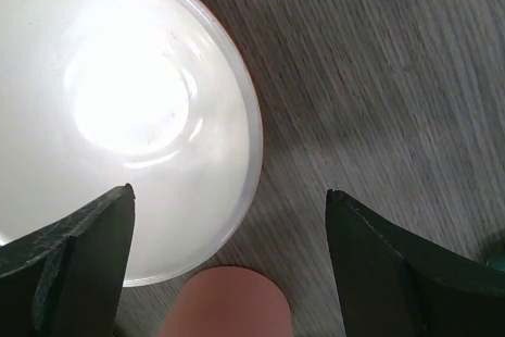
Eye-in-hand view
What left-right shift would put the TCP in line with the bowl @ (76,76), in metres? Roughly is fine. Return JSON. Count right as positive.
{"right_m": -0.06}
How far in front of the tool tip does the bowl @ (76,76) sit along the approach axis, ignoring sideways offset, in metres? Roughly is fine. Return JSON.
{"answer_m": 0.05}
